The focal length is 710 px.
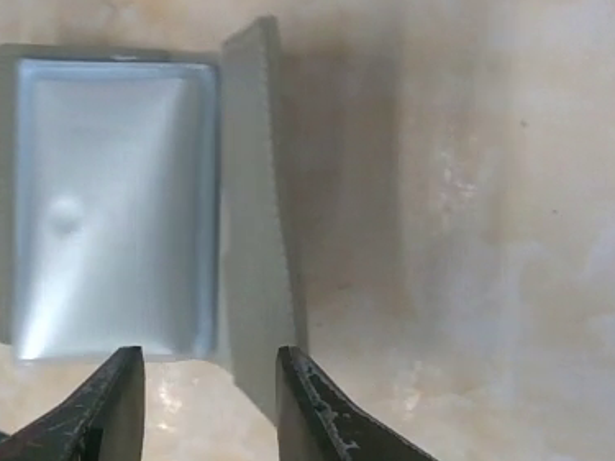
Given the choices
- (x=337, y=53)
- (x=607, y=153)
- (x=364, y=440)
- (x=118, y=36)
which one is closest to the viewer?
(x=364, y=440)

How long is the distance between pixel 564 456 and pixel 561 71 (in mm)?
108

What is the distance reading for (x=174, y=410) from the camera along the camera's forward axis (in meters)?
0.251

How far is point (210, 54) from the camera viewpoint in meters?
0.234

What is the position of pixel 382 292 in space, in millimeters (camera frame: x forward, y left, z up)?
(222, -23, -19)

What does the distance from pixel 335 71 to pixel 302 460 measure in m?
0.145

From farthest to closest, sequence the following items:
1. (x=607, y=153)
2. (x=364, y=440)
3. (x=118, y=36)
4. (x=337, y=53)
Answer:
(x=118, y=36) → (x=337, y=53) → (x=607, y=153) → (x=364, y=440)

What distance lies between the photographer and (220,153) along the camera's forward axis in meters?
0.226

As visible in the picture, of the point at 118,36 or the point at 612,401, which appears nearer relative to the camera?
the point at 612,401

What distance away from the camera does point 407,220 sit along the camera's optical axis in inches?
8.57

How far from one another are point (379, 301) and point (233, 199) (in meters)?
0.055

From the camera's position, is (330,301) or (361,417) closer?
(361,417)

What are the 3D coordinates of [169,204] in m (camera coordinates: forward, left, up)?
(0.222, 0.044, 0.008)

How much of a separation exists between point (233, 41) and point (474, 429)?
13.9cm

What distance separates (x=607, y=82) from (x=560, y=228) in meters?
0.040

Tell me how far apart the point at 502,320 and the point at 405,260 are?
33 millimetres

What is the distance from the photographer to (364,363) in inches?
8.89

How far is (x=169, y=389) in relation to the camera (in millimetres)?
251

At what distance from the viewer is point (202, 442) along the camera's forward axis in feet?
0.815

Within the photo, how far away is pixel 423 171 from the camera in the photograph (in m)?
0.215

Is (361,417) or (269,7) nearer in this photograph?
(361,417)

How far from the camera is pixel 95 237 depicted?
0.727 ft

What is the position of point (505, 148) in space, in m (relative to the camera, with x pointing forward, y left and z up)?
(0.207, -0.055, 0.023)
